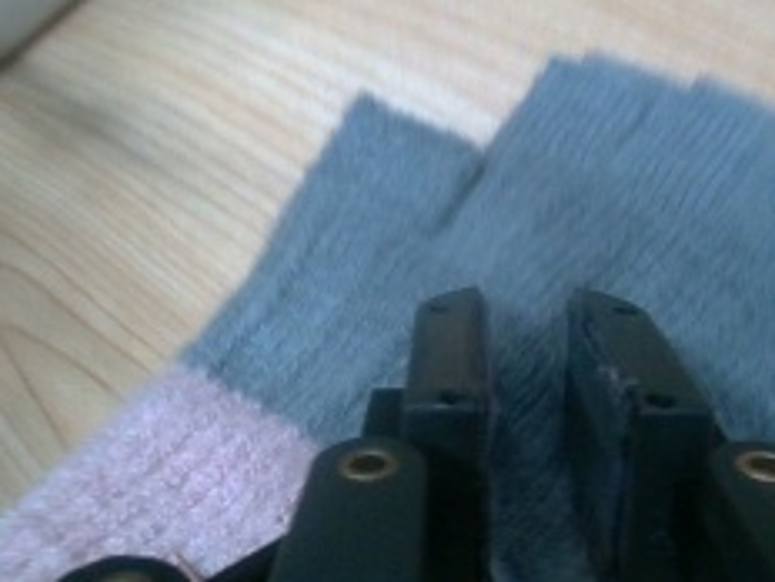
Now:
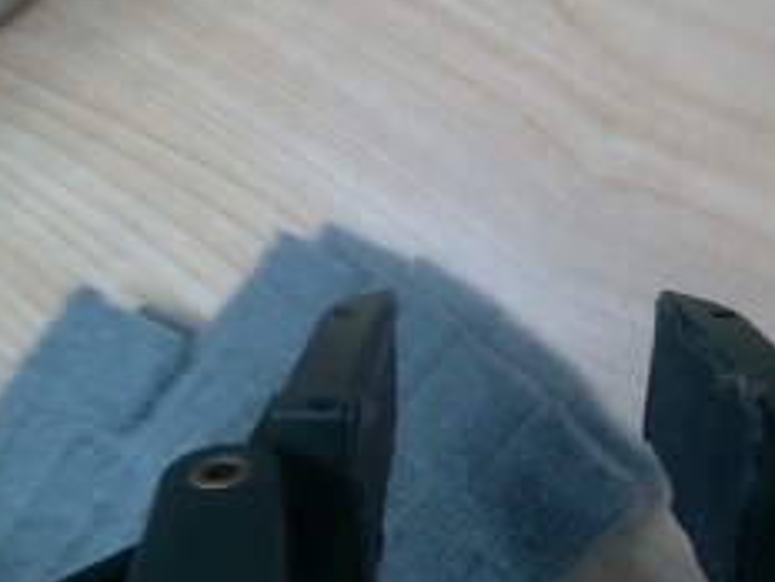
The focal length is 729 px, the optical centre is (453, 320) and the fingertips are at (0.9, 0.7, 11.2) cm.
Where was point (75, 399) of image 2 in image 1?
[371, 203]
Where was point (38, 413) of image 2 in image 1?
[329, 225]
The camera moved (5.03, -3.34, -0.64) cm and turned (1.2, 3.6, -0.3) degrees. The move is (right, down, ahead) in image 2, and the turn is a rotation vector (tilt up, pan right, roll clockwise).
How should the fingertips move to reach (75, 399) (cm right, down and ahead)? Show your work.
In image 1: (371, 203)
Lens distortion: small
With the camera's turn undone = (371, 203) rotated by (-1.2, -3.6, 0.3) degrees = (325, 217)
Disparity in x = 325 - 75 = 250 px
Pixels from centre = 325 - 453 = -128 px
Depth = (focal length * move right - pixels from centre * move ahead) / disparity = (729 * 5.03 - (-128) * (-0.64)) / 250 = (3666.87 - 81.92) / 250 = 3584.95 / 250 = 14.3 cm
Right of the camera = (x - centre x) * depth / focal length = (75 - 453) * 14.3 / 729 = -7.4 cm
Down from the camera = (y - centre y) * depth / focal length = (399 - 320) * 14.3 / 729 = 1.5 cm
Offset = (right, down, depth) - fingertips = (-7.4, 1.5, 14.3) - (0.9, 0.7, 11.2) = (-8.3, 0.8, 3.1) cm
Between the fingers? no
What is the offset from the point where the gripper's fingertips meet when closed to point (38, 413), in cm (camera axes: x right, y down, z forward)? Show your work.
In image 1: (329, 225)
Lens distortion: small
With the camera's turn undone = (329, 225) rotated by (-1.2, -3.6, 0.3) degrees = (282, 239)
Disparity in x = 282 - 38 = 244 px
Pixels from centre = 282 - 453 = -171 px
Depth = (focal length * move right - pixels from centre * move ahead) / disparity = (729 * 5.03 - (-171) * (-0.64)) / 244 = (3666.87 - 109.44) / 244 = 3557.43 / 244 = 14.6 cm
Right of the camera = (x - centre x) * depth / focal length = (38 - 453) * 14.6 / 729 = -8.3 cm
Down from the camera = (y - centre y) * depth / focal length = (413 - 320) * 14.6 / 729 = 1.9 cm
Offset = (right, down, depth) - fingertips = (-8.3, 1.9, 14.6) - (0.9, 0.7, 11.2) = (-9.2, 1.2, 3.4) cm
Between the fingers? no
